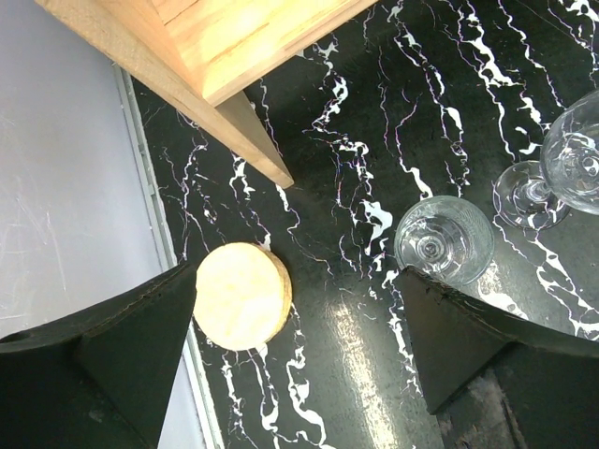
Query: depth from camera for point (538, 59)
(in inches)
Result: about 14.3 in
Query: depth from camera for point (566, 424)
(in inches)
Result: about 2.4 in
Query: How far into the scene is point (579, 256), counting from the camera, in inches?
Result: about 13.3 in
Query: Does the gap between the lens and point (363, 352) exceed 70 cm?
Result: no
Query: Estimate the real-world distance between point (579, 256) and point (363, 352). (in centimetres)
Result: about 22.4 cm
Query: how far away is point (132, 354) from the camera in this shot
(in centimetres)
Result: about 9.3 cm
